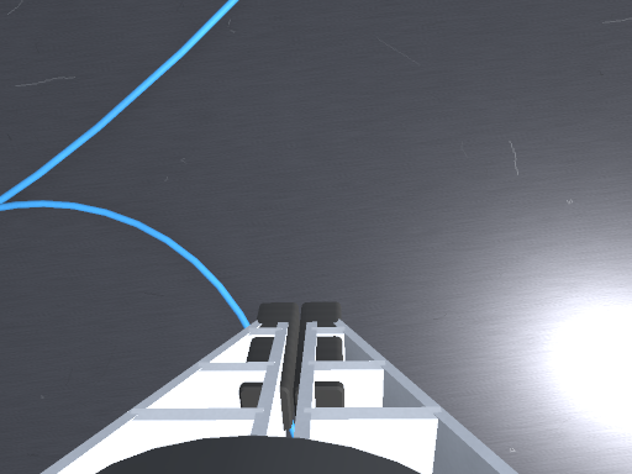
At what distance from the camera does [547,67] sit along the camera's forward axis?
8.70 inches

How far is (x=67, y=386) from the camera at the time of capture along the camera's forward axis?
21.2 cm

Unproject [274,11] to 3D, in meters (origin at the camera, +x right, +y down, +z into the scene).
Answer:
(-0.020, -0.111, 0.222)

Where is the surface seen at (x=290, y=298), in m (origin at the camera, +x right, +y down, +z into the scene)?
(-0.012, 0.029, 0.215)

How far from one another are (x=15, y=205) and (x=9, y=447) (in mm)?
113

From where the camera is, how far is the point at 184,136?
8.60 inches

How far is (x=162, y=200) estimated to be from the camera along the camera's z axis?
0.712ft

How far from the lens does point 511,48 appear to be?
221mm

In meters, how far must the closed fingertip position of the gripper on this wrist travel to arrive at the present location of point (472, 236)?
0.123

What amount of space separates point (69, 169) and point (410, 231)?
6.58 inches

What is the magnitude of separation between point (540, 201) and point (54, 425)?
25.4cm

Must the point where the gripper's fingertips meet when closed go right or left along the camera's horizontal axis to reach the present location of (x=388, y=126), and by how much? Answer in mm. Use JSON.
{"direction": "right", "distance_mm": 39}

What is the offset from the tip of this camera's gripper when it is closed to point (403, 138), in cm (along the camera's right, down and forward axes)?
(4.6, -7.1, 9.3)

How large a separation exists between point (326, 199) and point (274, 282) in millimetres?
47

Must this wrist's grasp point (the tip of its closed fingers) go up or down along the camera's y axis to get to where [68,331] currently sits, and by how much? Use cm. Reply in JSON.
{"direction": "down", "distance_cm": 2.1}

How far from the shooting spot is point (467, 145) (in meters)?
0.219

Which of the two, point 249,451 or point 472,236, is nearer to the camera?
point 249,451

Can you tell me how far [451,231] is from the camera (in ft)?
0.711

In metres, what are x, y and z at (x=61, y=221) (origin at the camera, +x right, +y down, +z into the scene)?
(-0.122, -0.007, 0.216)

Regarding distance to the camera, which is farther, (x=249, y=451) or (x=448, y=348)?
(x=448, y=348)

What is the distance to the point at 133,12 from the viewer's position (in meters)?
0.222

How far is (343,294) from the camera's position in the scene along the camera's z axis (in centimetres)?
21.5

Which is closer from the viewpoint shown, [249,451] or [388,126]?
[249,451]

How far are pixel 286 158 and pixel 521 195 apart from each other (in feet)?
0.377

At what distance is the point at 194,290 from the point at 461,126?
151mm
